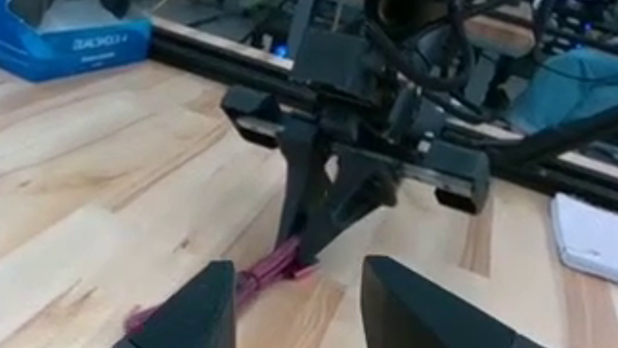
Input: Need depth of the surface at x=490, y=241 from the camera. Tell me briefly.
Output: The surface at x=490, y=241 appears at a camera distance of 51 centimeters.
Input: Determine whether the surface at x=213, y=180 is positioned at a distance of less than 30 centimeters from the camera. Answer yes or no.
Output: No
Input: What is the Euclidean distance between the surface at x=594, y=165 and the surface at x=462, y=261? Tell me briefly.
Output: Taking depth into account, the surface at x=594, y=165 and the surface at x=462, y=261 are 30 centimeters apart.
